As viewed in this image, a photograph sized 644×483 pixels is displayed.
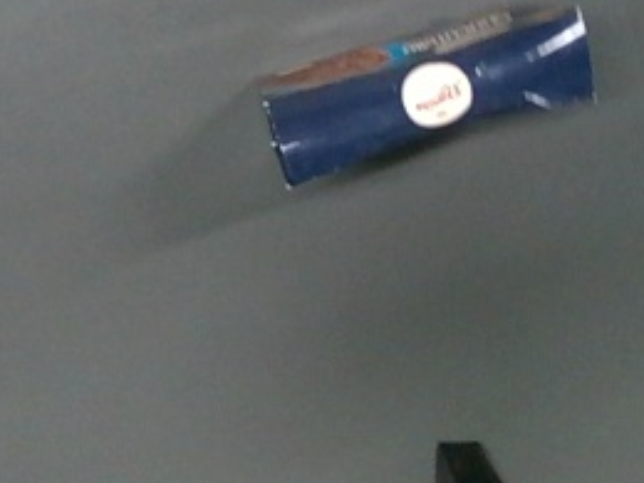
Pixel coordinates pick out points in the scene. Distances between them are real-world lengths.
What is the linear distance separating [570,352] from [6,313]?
341 mm

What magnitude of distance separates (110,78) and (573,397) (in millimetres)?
340

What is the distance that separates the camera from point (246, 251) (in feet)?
1.869

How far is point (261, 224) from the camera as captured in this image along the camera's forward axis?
0.566 meters

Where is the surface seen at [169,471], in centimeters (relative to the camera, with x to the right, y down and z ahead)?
(-9.6, 14.3, 61.0)

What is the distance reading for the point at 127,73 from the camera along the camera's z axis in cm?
53.0

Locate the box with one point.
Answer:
(427, 100)

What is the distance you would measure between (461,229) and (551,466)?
0.548 ft

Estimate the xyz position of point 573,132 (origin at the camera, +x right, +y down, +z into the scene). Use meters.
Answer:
(0.142, -0.063, 0.562)

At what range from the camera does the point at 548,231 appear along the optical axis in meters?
0.582

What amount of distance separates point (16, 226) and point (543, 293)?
31.5cm

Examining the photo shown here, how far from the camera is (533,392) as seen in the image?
2.018ft

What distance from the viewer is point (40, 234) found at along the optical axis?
555 millimetres

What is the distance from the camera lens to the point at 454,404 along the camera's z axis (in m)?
0.613

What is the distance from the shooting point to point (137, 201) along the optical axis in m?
0.554
